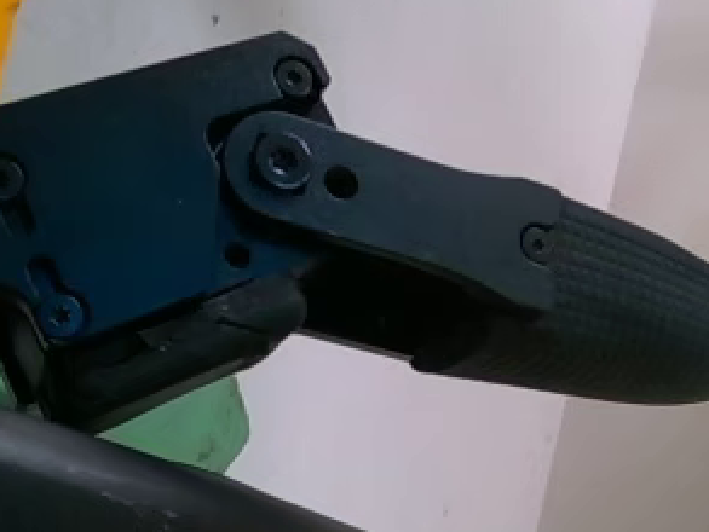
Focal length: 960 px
(1) Which is further into the scene, pixel <424, 463> or pixel <214, 419>?
Solution: Pixel <424, 463> is the more distant one.
(2) Which is further into the scene, pixel <112, 158> or pixel <567, 148>?
Solution: Pixel <567, 148> is the more distant one.
(3) Which is further into the scene, pixel <506, 59> or pixel <533, 489>?
Solution: Pixel <533, 489> is the more distant one.
(4) how far away is pixel <608, 434> from the camera in this shot
Answer in millimeters.
Solution: Somewhere near 678 mm.
(5) In three-dimensional space, how far apart are pixel <567, 148> and pixel <506, 59>? Answer in millimeters.
Solution: About 137 mm apart.
